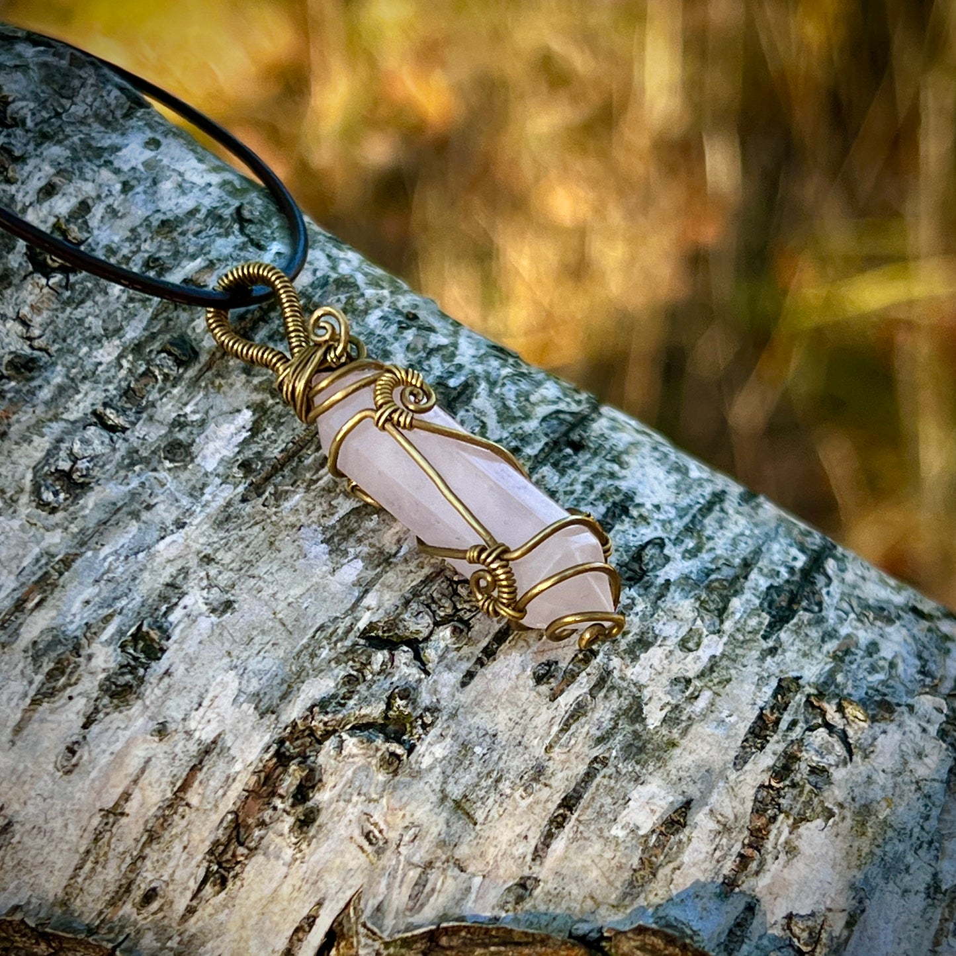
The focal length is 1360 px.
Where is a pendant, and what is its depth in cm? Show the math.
Position in the image: (436, 474)
Edges: (221, 282), (616, 635)
Span in the image = sqrt((616 - 221)^2 + (635 - 282)^2) = 530 px
Actual span: about 4.8 cm
Depth = focal length * actual span / span in the image = 1360 * 4.8 / 530 = 12.3 cm
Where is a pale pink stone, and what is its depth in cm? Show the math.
Position in the image: (479, 492)
Edges: (318, 378), (611, 601)
Span in the image = sqrt((611 - 318)^2 + (601 - 378)^2) = 368 px
Actual span: about 3.4 cm
Depth = focal length * actual span / span in the image = 1360 * 3.4 / 368 = 12.6 cm
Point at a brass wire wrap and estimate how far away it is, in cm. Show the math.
Position in the image: (401, 420)
Edges: (225, 273), (607, 638)
Span in the image = sqrt((607 - 225)^2 + (638 - 273)^2) = 528 px
Actual span: about 4.8 cm
Depth = focal length * actual span / span in the image = 1360 * 4.8 / 528 = 12.4 cm
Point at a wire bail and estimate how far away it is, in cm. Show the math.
Position in the image: (300, 335)
Edges: (223, 277), (330, 369)
Span in the image = sqrt((330 - 223)^2 + (369 - 277)^2) = 141 px
Actual span: about 1.3 cm
Depth = focal length * actual span / span in the image = 1360 * 1.3 / 141 = 12.5 cm
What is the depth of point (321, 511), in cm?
12.4
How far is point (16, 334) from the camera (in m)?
0.126
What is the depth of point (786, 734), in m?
0.119
